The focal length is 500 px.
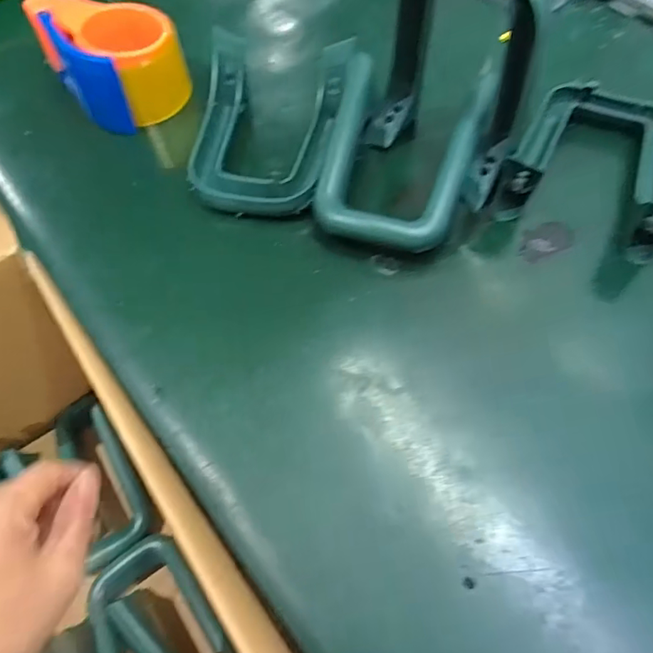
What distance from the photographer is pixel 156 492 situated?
325 millimetres

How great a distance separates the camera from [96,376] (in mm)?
363

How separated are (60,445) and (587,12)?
72.3cm

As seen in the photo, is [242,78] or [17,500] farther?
[242,78]

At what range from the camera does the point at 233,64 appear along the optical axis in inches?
17.77

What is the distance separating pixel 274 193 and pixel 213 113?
11.2 centimetres

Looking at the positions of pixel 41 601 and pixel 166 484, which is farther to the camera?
pixel 166 484

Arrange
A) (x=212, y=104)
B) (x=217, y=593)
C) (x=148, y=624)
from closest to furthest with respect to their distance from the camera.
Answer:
(x=217, y=593) → (x=212, y=104) → (x=148, y=624)

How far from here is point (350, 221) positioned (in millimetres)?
382

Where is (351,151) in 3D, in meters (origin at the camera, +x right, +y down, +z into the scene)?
(0.021, -0.142, 0.408)

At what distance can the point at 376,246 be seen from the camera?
39.4cm

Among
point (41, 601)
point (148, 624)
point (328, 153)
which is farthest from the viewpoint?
point (148, 624)

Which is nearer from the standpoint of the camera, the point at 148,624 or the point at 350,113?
the point at 350,113

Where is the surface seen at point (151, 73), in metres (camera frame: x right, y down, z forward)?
(-0.160, -0.231, 0.457)

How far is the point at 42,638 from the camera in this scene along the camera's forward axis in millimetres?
250

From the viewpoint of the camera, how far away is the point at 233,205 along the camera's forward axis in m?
0.417

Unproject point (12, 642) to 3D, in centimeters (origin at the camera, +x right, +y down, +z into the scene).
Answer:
(-15.2, 15.2, 24.2)

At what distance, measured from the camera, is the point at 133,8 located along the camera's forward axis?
443 mm

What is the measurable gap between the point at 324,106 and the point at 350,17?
76 mm

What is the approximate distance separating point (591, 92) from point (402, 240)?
0.726 feet

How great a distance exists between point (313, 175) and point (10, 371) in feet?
1.295

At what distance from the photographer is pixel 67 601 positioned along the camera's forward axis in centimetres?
25.9

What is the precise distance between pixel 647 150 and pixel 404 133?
201 millimetres
